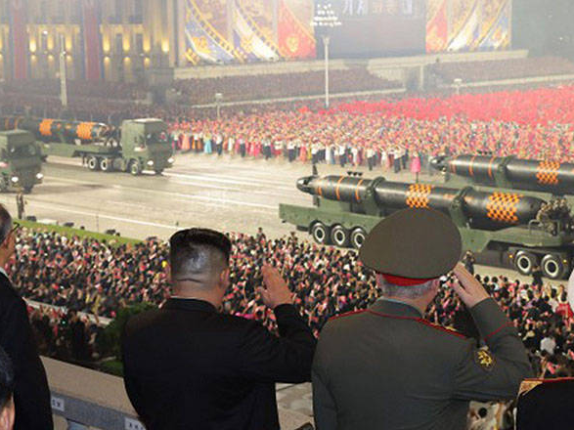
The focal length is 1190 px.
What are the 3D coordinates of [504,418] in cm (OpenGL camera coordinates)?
(188, -177, -1017)

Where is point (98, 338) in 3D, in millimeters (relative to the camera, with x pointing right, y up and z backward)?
(-2155, -1416, -13757)

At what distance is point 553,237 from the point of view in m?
23.7

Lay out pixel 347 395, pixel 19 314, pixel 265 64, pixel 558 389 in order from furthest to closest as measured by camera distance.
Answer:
1. pixel 265 64
2. pixel 19 314
3. pixel 347 395
4. pixel 558 389

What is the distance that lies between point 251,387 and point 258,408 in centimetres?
11

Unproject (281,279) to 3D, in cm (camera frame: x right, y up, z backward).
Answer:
(-3, -29, -531)

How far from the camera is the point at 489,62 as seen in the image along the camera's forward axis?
70731 mm

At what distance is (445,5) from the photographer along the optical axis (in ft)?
229

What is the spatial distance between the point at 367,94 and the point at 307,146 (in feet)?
80.5

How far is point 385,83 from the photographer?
66.9m

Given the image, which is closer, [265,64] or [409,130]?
[409,130]

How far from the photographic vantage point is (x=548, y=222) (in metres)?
23.8

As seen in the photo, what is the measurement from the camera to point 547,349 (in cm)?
1309

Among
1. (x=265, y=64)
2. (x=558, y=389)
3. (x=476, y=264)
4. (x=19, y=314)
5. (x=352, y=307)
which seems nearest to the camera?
(x=558, y=389)

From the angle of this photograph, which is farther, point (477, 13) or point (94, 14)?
point (477, 13)

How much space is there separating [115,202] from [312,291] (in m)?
18.6

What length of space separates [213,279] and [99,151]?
114 ft

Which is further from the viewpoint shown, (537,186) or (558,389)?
(537,186)

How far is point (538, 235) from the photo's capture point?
23.9 meters

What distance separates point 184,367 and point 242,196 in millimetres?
30002

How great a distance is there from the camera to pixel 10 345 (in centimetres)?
580

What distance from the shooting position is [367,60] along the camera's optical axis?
66.5 metres

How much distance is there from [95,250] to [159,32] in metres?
34.8
